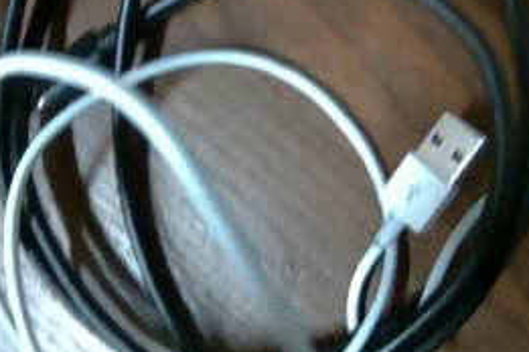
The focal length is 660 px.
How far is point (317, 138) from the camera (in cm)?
16.2
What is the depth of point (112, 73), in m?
0.166
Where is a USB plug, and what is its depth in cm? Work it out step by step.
Position in the image: (418, 191)
Edge pixels: (397, 218), (468, 124)
Apparent size = √((468 - 397)² + (218 - 124)²) = 118 px
Actual size ≈ 2.6 cm
Depth = focal length · actual size / apparent size = 660 · 2.6 / 118 = 14.5 cm
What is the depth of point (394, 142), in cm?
15.8
